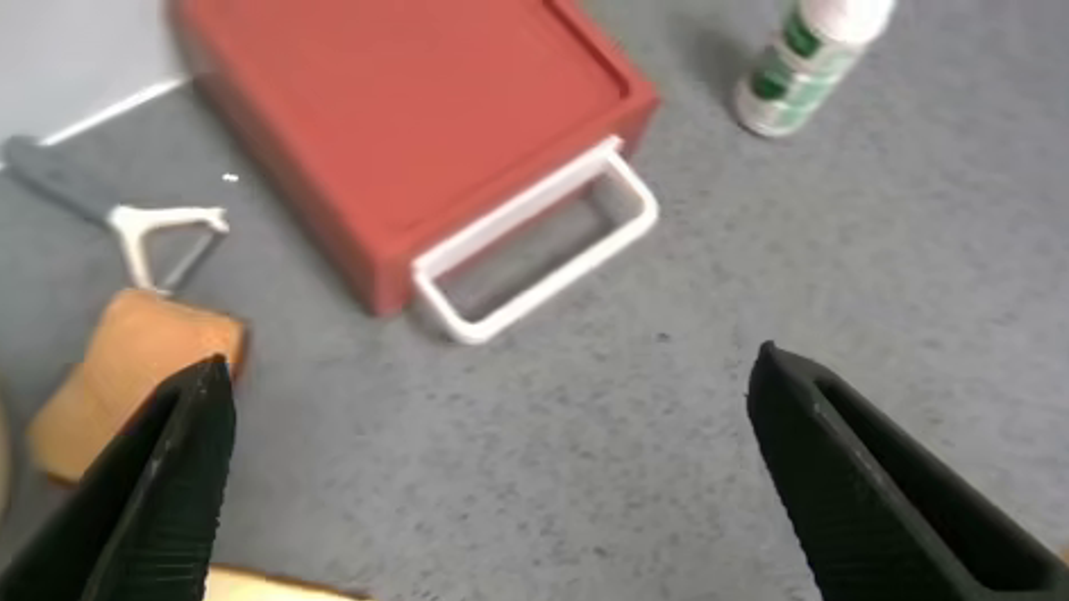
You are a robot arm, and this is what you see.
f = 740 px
Q1. In the real world, how wide is the handle @ (600,162)?
A: 279 mm
B: 58 mm
C: 27 mm
D: 128 mm
A1. B

Q2. Calculate the distance from the handle @ (600,162) to the red box @ (418,109).
A: 31 mm
B: 113 mm
C: 16 mm
D: 59 mm
A2. B

